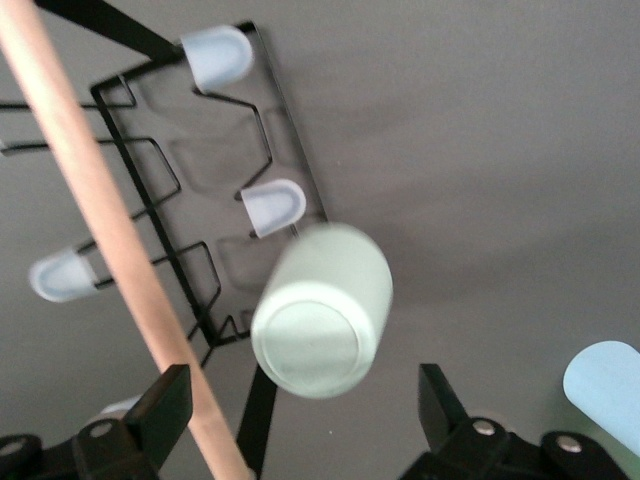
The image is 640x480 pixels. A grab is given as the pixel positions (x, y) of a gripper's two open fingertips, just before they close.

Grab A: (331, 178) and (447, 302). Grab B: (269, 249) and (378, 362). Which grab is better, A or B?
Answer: B

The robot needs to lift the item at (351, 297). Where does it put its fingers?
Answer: [[267, 255], [377, 357]]

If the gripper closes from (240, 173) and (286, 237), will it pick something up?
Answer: Yes

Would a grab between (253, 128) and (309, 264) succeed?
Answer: No

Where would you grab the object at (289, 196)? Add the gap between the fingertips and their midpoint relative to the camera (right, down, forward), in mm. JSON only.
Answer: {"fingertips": [[237, 212], [325, 178]], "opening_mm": 47, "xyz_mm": [-20, -23, 192]}

